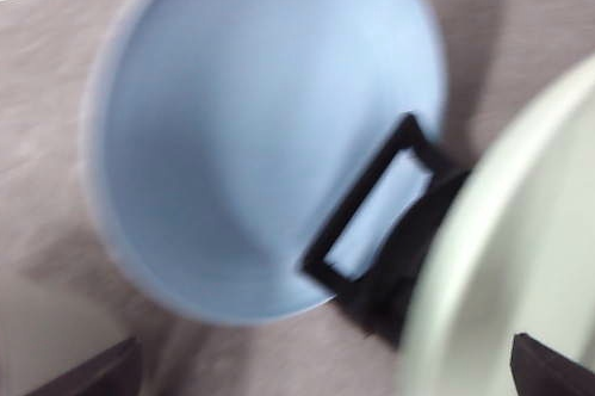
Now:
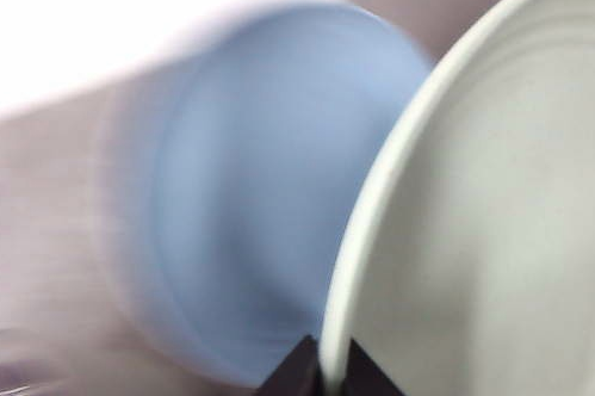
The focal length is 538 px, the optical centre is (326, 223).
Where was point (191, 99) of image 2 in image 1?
[171, 9]
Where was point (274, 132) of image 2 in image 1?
[250, 61]
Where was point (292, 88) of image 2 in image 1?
[274, 16]
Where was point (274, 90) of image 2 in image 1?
[256, 15]
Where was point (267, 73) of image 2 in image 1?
out of view
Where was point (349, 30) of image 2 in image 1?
out of view
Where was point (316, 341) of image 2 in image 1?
on the gripper
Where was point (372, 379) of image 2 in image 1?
on the gripper
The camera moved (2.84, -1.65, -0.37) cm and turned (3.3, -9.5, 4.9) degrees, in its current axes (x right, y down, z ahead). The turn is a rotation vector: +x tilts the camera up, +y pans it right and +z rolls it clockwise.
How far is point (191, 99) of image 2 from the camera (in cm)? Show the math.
In image 1: (171, 9)
Lens distortion: small
With the camera's turn undone = (171, 9) rotated by (-3.3, 9.5, -4.9) degrees = (251, 60)
Shift in x = 251 - 191 = 60 px
Pixels from centre = 251 - 326 = -75 px
Depth = (focal length * move right - pixels from centre * move ahead) / shift = (538 * 2.84 - (-75) * (-0.37)) / 60 = (1527.92 - 27.75) / 60 = 1500.17 / 60 = 25.0 cm
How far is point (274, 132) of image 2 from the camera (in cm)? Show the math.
In image 1: (250, 61)
Lens distortion: small
With the camera's turn undone = (250, 61) rotated by (-3.3, 9.5, -4.9) degrees = (328, 99)
Shift in x = 328 - 274 = 54 px
Pixels from centre = 328 - 326 = 2 px
Depth = (focal length * move right - pixels from centre * move ahead) / shift = (538 * 2.84 - 2 * (-0.37)) / 54 = (1527.92 - (-0.74)) / 54 = 1528.66 / 54 = 28.3 cm
